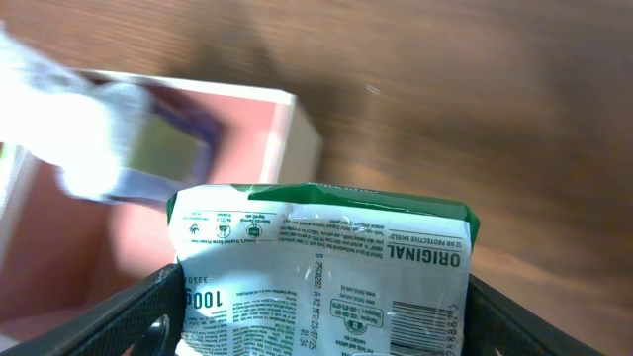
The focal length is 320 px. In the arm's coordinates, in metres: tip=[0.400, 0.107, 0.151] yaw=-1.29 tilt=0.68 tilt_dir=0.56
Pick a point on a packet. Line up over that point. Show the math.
Packet: at (326, 266)
Going straight down, the gripper lands at: (312, 294)
Error right in the image: about 0.007 m
Error up in the image: about 0.008 m
Image right, in the arm's axes = (cos(yaw), sin(yaw)) = (cos(-1.29), sin(-1.29)) = (0.277, -0.961)
Image up, in the arm's axes = (-sin(yaw), cos(yaw)) = (0.961, 0.277)
Move = error right * image right + error up * image up = 0.007 * (0.277, -0.961) + 0.008 * (0.961, 0.277) = (0.010, -0.005) m
Target = tip + move = (0.400, 0.107) + (0.010, -0.005) = (0.410, 0.102) m
Length of the move = sqrt(0.010^2 + (-0.005)^2) = 0.011 m
Lined up already (within 0.02 m)? 0.011 < 0.02, so yes
